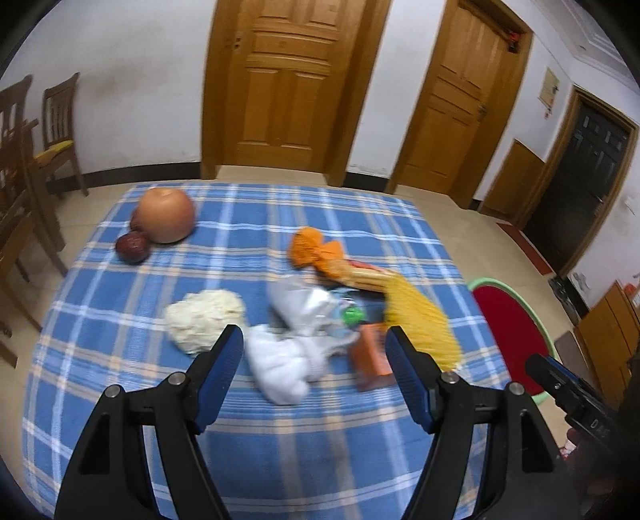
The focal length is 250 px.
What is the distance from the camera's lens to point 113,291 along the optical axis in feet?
0.640

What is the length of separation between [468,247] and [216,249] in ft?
5.655

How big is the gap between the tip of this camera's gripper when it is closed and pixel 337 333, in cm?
7.4

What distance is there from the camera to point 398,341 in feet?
0.316

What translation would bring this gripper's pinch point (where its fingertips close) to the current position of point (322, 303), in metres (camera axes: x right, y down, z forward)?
(0.004, -0.008, 0.043)

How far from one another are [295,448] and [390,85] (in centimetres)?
167.4

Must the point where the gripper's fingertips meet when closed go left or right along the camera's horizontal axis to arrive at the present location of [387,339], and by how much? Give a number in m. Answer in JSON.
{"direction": "right", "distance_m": 0.033}

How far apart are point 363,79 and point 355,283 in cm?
145.2

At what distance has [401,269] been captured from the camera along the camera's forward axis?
0.304 metres

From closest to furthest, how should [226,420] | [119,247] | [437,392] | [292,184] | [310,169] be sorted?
[437,392] < [226,420] < [119,247] < [292,184] < [310,169]

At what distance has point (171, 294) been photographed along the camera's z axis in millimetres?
213

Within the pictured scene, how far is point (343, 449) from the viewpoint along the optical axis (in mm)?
147

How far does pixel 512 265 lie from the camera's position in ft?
4.958

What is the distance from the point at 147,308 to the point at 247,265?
0.387 feet

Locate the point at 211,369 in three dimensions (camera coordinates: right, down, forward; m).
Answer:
(-0.038, 0.037, 0.077)

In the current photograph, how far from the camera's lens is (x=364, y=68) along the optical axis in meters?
1.085

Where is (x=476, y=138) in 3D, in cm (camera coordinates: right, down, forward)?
(144.2, -114.3, 166.5)

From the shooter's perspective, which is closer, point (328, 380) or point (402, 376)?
point (402, 376)

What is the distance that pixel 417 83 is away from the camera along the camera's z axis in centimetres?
116.5

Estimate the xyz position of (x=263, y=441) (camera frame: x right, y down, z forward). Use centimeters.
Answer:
(-3.9, 12.8, 14.2)

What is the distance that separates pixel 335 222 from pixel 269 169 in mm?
1512

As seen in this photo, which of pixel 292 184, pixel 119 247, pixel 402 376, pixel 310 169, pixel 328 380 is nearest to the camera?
pixel 402 376

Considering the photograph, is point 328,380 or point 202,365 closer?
point 202,365

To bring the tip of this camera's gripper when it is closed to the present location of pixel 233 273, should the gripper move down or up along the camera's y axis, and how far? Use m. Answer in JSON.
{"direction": "up", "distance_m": 0.026}

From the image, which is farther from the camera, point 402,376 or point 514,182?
point 514,182

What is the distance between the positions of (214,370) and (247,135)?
1.753 metres

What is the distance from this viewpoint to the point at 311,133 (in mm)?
1565
